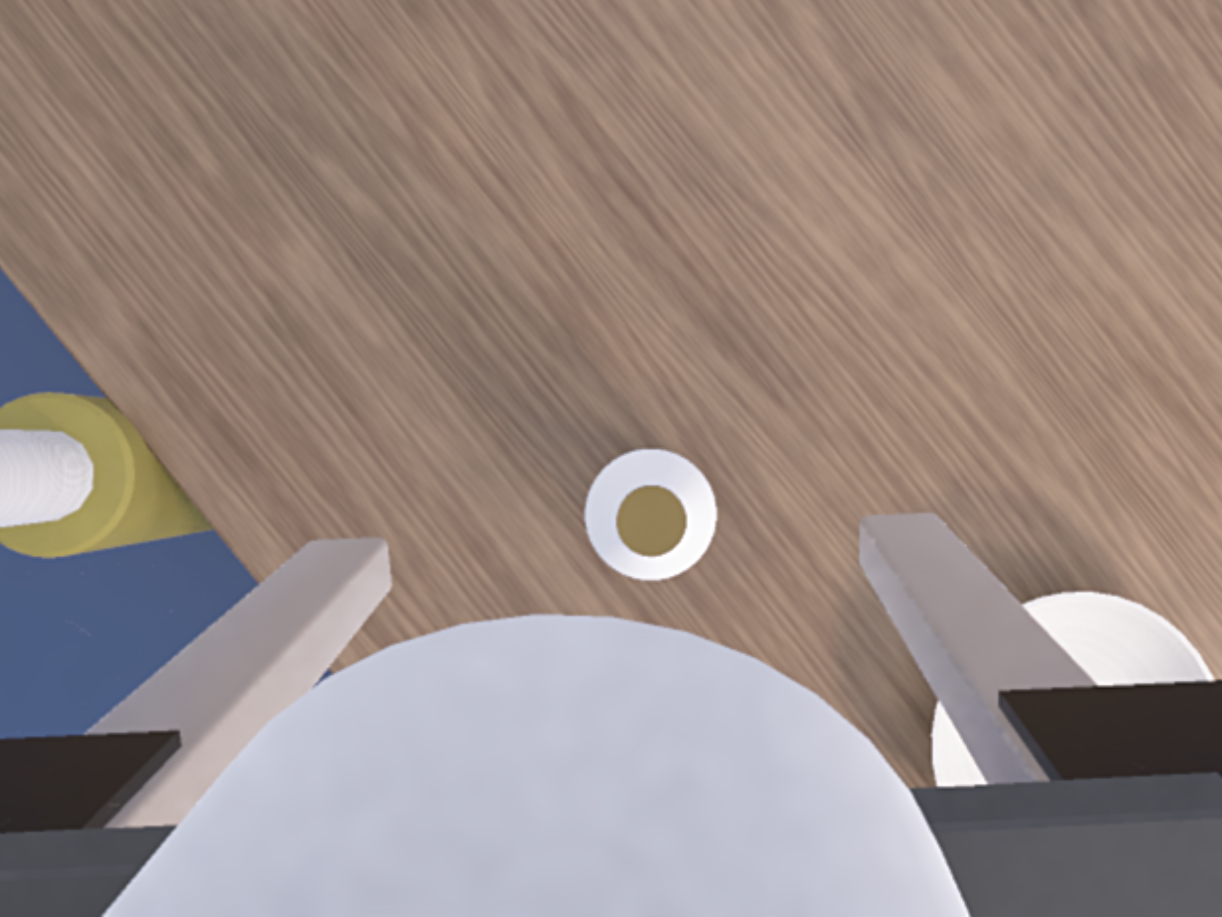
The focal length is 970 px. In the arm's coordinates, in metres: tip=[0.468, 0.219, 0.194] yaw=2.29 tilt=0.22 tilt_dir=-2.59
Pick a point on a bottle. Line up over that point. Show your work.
Bottle: at (650, 513)
Going straight down, the gripper lands at: (635, 494)
Gap right in the picture ≈ 0.006 m
Gap up in the picture ≈ -0.008 m
Picture right, in the arm's axes = (cos(yaw), sin(yaw)) = (cos(2.29), sin(2.29)) = (-0.659, 0.752)
Picture up, in the arm's axes = (-sin(yaw), cos(yaw)) = (-0.752, -0.659)
Move = gap right × picture right + gap up × picture up = 0.006 × (-0.659, 0.752) + (-0.008) × (-0.752, -0.659) = (0.002, 0.010) m
Target = tip + move = (0.468, 0.219) + (0.002, 0.010) = (0.470, 0.229) m
Length of the move = √(0.002² + 0.010²) = 0.010 m
Lined up already (within 0.02 m)? 0.010 < 0.02, so yes
